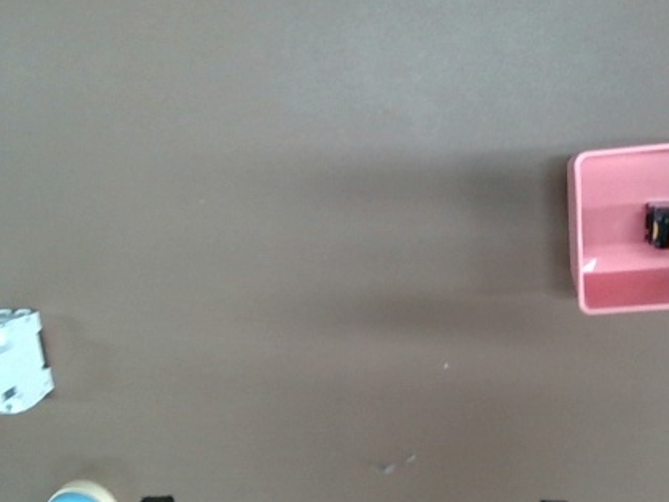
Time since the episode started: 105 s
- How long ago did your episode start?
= 105 seconds ago.
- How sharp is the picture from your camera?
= Somewhat soft and blurry.
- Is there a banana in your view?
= No, there isn't.
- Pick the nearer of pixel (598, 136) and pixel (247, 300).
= pixel (598, 136)
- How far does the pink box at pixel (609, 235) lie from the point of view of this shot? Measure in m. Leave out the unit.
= 0.454
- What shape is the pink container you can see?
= It looks rectangular with rounded corners.
